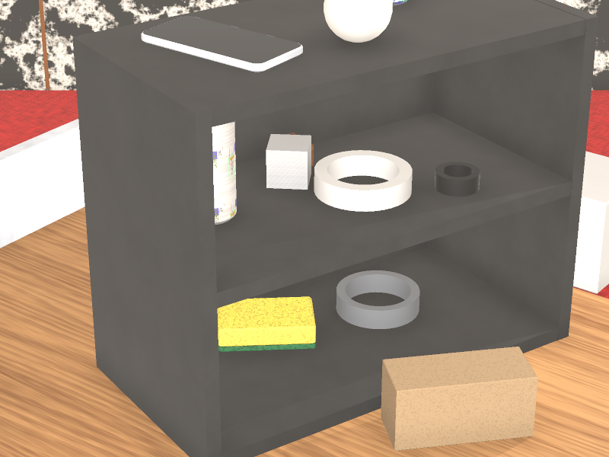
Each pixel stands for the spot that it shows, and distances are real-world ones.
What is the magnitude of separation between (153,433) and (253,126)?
1.160ft

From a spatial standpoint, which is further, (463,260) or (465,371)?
(463,260)

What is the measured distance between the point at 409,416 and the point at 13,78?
9.499ft

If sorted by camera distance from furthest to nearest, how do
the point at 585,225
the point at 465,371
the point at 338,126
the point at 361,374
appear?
the point at 585,225 > the point at 338,126 > the point at 361,374 > the point at 465,371

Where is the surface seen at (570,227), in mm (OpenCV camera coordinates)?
(290, -1, 1602)

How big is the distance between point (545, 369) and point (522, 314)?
9.4cm

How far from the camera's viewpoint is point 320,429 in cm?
150.1

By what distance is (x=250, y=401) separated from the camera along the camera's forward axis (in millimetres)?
1521

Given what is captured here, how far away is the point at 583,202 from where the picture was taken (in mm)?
3021

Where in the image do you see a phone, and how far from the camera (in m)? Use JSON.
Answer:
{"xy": [222, 43], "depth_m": 1.403}

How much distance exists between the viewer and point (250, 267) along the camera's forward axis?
139.9 cm

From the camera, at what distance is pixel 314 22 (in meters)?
1.486

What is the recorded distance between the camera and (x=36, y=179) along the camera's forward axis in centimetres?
188.7

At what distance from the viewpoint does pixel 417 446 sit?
147.2 cm

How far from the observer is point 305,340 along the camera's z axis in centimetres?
160.9

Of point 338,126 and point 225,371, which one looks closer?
point 225,371

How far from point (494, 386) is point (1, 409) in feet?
1.680

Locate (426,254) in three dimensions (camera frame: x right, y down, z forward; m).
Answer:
(0.151, 0.032, 1.816)
